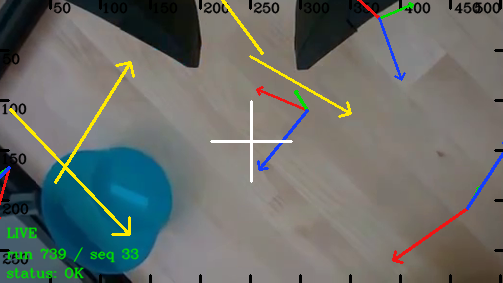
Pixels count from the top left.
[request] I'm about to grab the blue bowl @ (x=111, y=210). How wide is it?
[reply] It's about 12 cm across.
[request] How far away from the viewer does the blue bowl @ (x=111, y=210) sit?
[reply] It's about 33 cm away.
